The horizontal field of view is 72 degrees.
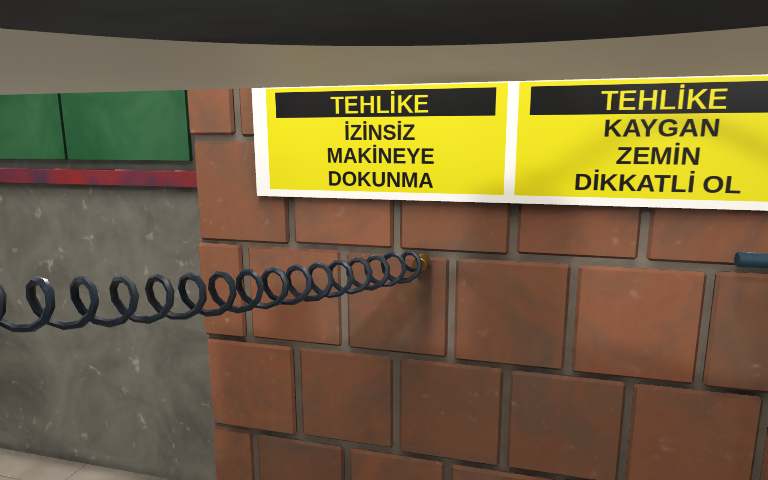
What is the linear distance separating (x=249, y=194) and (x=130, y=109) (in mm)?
581

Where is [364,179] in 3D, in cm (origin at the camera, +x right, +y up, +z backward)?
(-3.4, 10.5, -92.0)

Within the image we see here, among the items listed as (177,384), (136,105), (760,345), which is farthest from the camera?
(177,384)

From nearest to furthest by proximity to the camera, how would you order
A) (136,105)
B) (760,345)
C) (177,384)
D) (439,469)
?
1. (760,345)
2. (439,469)
3. (136,105)
4. (177,384)

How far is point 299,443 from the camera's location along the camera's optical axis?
107.0cm

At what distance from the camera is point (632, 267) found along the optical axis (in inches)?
33.56

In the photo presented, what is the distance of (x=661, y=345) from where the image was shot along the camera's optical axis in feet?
2.813

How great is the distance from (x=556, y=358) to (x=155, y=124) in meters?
1.085

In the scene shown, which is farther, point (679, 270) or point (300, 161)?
point (300, 161)

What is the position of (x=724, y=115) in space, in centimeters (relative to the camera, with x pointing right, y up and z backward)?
(48.9, 17.9, -76.5)

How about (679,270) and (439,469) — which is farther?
(439,469)

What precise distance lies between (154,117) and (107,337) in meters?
0.654

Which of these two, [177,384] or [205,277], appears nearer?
[205,277]

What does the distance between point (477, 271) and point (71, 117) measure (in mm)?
1155

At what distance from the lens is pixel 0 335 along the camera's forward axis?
162.9 centimetres

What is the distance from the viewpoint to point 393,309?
0.965 m

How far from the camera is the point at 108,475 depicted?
158.6 centimetres

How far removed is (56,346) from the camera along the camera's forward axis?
5.185 feet

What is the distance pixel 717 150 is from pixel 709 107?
0.208ft

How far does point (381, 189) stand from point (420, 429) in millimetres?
455

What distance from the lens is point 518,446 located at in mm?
951

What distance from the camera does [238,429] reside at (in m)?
1.110

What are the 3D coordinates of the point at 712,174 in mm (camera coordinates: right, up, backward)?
(483, 96, -783)
